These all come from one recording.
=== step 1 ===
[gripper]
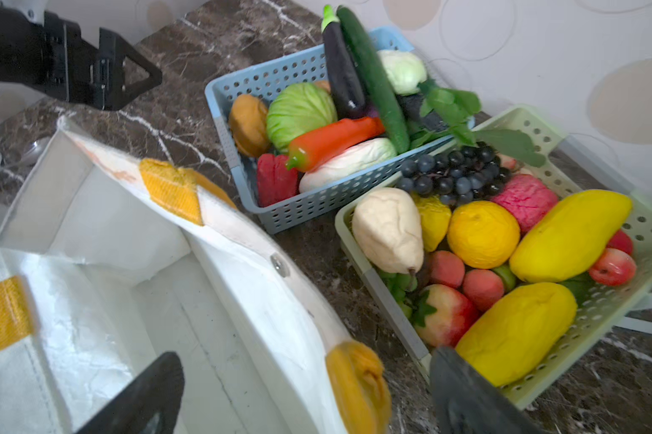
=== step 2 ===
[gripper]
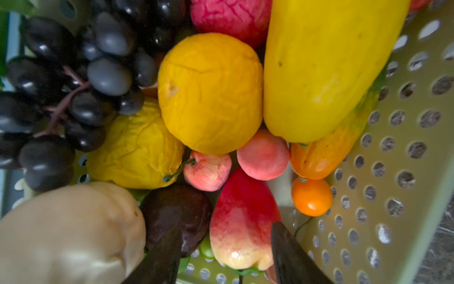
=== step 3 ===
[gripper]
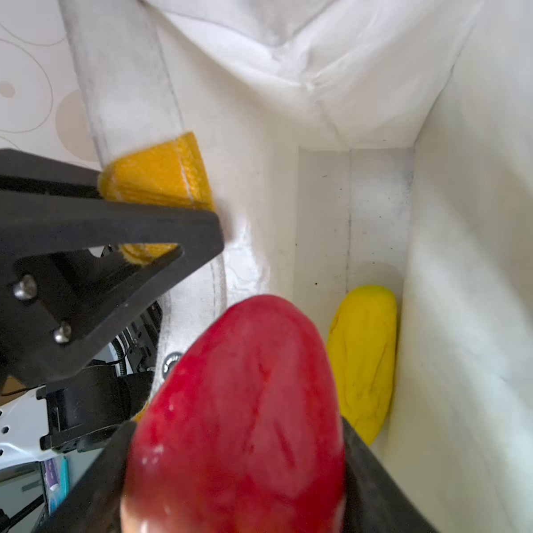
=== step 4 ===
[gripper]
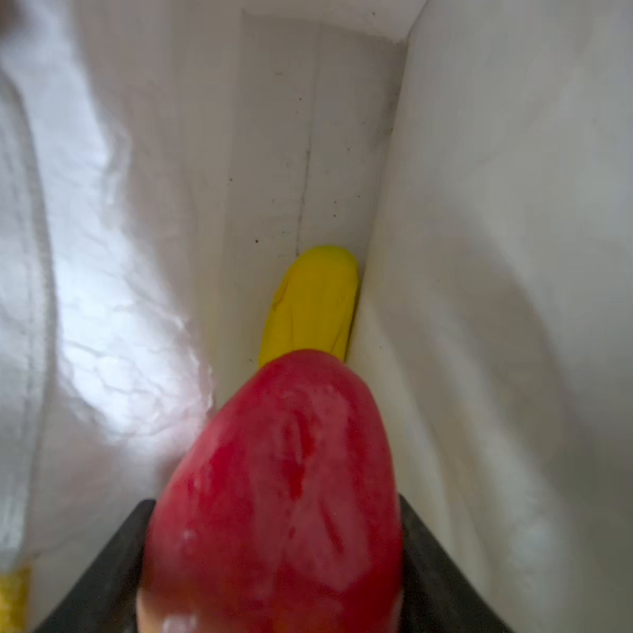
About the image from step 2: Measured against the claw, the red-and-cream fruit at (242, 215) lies right.
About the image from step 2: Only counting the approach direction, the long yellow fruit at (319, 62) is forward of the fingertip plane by 8 mm.
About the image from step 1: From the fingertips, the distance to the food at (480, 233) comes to 273 mm.
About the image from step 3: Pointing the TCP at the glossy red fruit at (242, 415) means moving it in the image up.
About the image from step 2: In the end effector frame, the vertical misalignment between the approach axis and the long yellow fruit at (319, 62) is 85 mm up.
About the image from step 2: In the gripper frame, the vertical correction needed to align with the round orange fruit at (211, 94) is 71 mm up.
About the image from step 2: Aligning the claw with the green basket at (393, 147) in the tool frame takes 99 mm to the right and 43 mm up.
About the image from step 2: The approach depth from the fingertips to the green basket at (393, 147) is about 19 mm.
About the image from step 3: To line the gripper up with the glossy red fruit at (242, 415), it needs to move 3 mm to the right.
